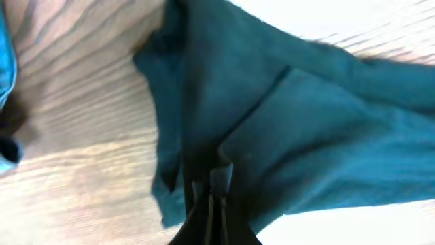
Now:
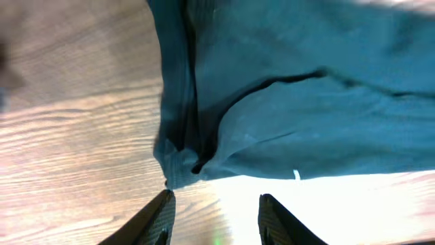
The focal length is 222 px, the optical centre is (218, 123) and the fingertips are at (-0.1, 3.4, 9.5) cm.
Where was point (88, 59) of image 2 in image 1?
[95, 114]
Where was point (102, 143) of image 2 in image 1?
[105, 183]
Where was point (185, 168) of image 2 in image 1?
[179, 207]
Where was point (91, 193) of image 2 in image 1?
[94, 231]
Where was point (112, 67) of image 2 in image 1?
[115, 119]
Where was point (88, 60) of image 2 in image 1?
[95, 115]
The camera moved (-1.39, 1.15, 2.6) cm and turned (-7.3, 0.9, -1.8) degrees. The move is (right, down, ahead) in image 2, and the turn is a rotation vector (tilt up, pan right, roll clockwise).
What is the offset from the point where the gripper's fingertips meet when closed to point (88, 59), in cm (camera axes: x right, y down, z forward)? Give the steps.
Same point in image 1: (95, 114)
Lens distortion: small
Without the rotation = (95, 114) rotated by (7.3, -0.9, 1.8) degrees = (89, 81)
Shift in y = 81 - 59 = 22 px
Pixels from centre = 81 - 123 = -42 px
Depth = (focal length * move down - pixels from centre * move ahead) / shift = (222 * 1.15 - (-42) * 2.6) / 22 = (255.3 - (-109.2)) / 22 = 364.5 / 22 = 16.6 cm
Right of the camera = (x - centre x) * depth / focal length = (88 - 218) * 16.6 / 222 = -9.7 cm
Down from the camera = (y - centre y) * depth / focal length = (59 - 123) * 16.6 / 222 = -4.8 cm
Offset = (right, down, depth) - fingertips = (-9.7, -4.8, 16.6) - (-0.1, 3.4, 9.5) = (-9.6, -8.2, 7.1) cm
Is that point where the fingertips would close? no
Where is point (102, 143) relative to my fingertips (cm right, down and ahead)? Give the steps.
Same point in image 1: (105, 183)
Lens distortion: small
Without the rotation = (105, 183) rotated by (7.3, -0.9, 1.8) degrees = (102, 150)
Shift in y = 150 - 143 = 7 px, too small to triangulate
Depth ≈ 20.7 cm
Right of the camera = (x - centre x) * depth / focal length = (102 - 218) * 20.7 / 222 = -10.8 cm
Down from the camera = (y - centre y) * depth / focal length = (143 - 123) * 20.7 / 222 = 1.9 cm
Offset = (right, down, depth) - fingertips = (-10.8, 1.9, 20.7) - (-0.1, 3.4, 9.5) = (-10.7, -1.5, 11.2) cm
Is that point where the fingertips would close? no
